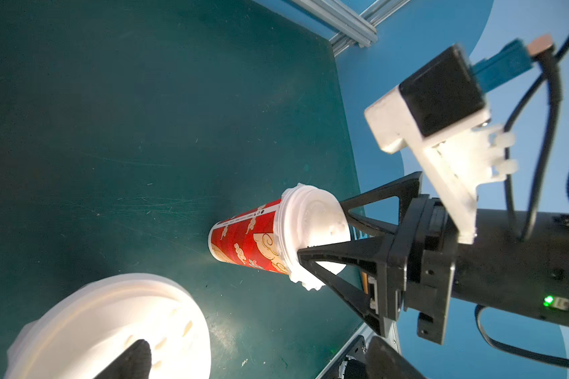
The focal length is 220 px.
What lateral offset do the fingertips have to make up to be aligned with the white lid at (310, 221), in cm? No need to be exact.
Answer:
From here, 5 centimetres right.
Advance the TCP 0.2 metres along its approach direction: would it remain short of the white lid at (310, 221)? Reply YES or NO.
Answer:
NO
